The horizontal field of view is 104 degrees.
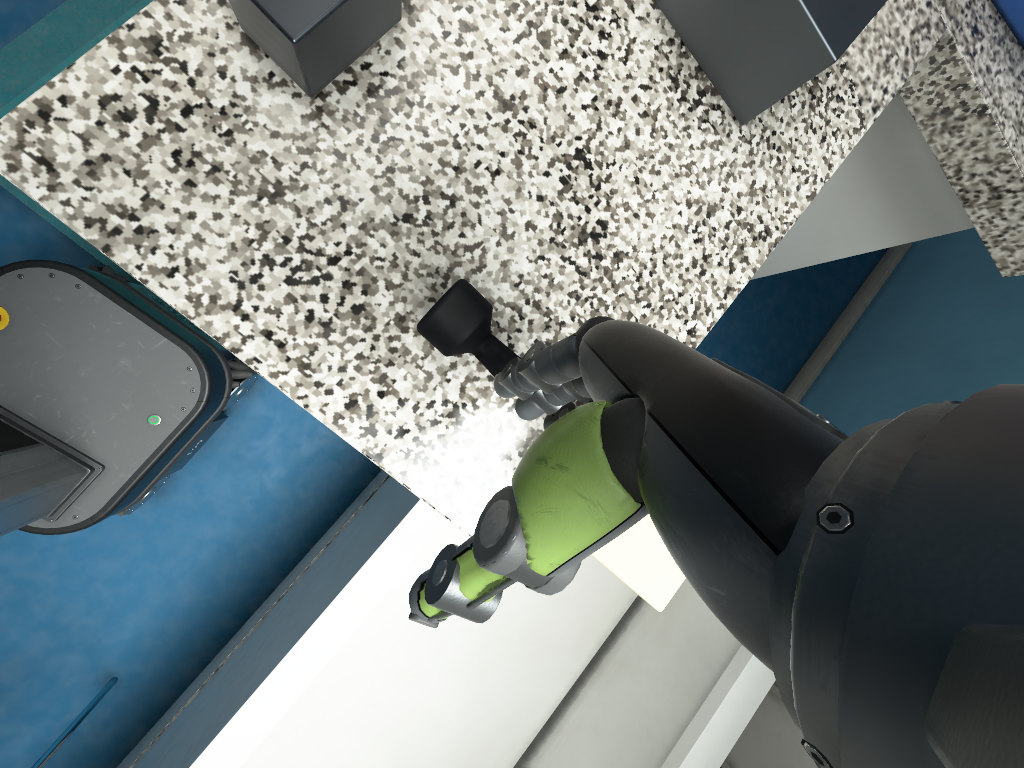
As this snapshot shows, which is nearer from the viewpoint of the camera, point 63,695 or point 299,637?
point 299,637

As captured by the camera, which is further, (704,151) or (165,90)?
(704,151)

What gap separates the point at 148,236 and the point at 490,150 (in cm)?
21.0

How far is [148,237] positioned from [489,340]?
0.651ft

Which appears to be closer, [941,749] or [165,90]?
[941,749]

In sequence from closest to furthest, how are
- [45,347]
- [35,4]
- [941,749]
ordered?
[941,749], [45,347], [35,4]

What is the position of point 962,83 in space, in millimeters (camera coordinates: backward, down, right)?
(-415, -314, 470)

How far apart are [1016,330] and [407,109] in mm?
1651

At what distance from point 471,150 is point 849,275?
189.3 centimetres

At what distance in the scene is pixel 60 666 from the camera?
92.6 cm

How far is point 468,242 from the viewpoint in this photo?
272 mm

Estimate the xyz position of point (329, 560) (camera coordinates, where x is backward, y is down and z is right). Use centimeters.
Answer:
(-82.7, 36.7, -38.0)

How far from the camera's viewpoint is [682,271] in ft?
1.052

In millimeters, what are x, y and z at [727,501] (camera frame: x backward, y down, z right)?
(-61, 18, 33)

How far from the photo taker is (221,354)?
0.852 metres

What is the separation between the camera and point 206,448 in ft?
3.233

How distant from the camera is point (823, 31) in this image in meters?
0.253

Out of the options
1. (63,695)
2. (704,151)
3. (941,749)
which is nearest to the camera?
(941,749)

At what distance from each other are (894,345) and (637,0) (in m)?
1.562

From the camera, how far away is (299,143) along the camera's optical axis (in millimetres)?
240

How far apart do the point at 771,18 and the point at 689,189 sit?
0.349 feet

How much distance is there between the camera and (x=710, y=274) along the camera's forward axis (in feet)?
1.078

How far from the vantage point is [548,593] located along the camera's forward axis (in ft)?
0.350
